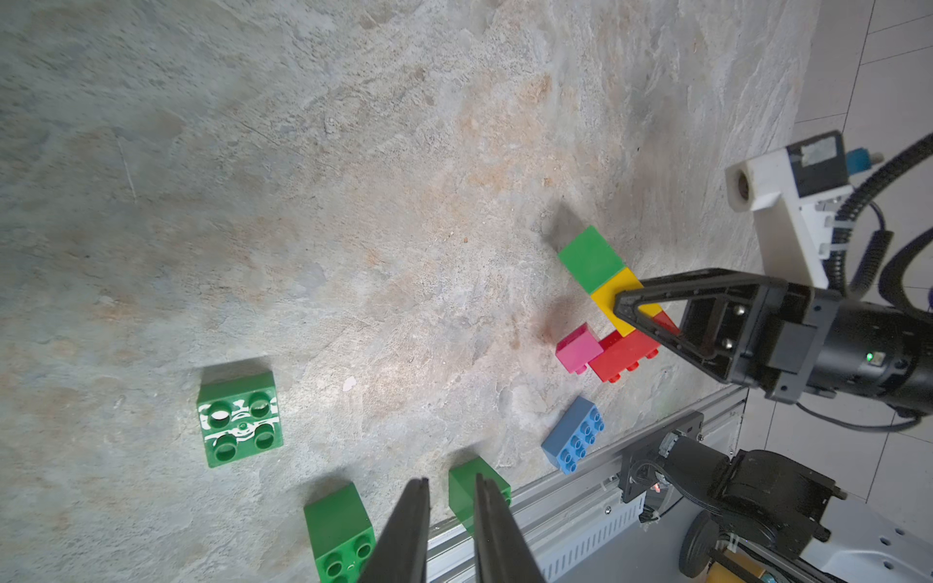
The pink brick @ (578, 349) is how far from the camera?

Roughly 26.2 centimeters.

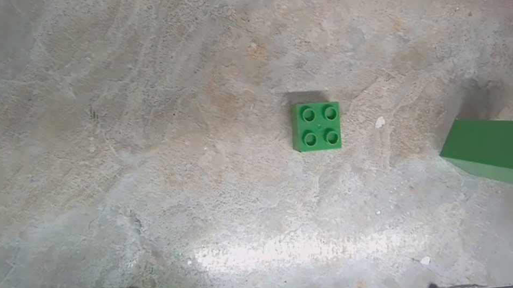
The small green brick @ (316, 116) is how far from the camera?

Roughly 25.3 centimeters.

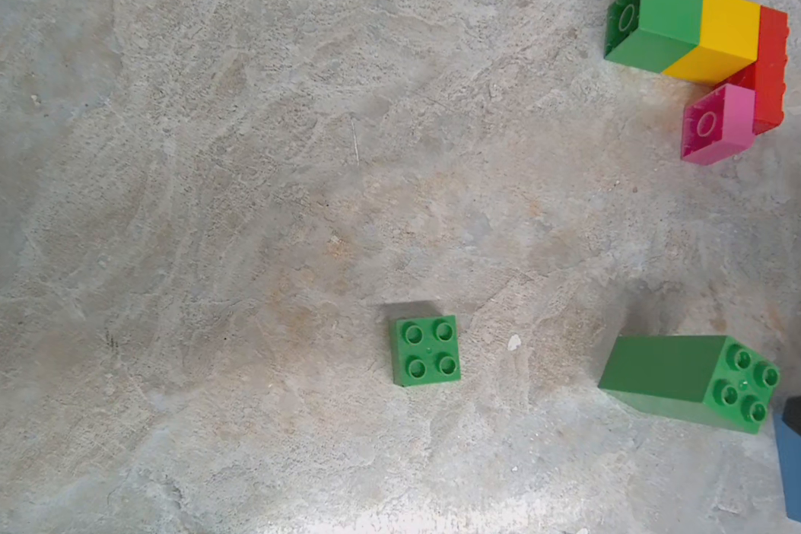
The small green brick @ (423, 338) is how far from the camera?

Roughly 25.2 centimeters.

